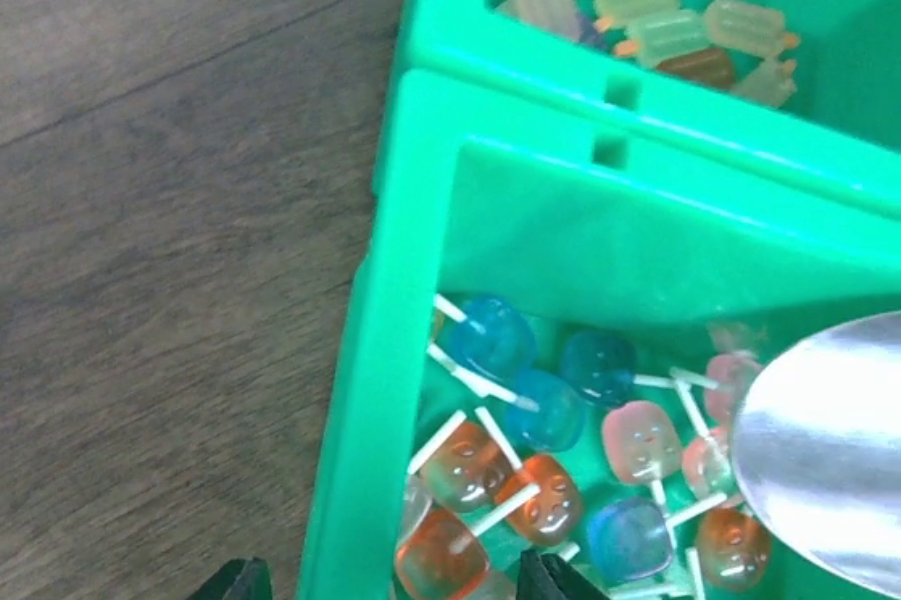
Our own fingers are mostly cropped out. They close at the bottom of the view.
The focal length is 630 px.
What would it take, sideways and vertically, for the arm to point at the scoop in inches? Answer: Slide 3.4 inches to the right and 0.2 inches up.
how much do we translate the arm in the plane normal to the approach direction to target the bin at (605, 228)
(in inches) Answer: Go 1.6 inches to the right and 1.8 inches up.
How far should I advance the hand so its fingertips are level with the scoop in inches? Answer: 1.5 inches or so.
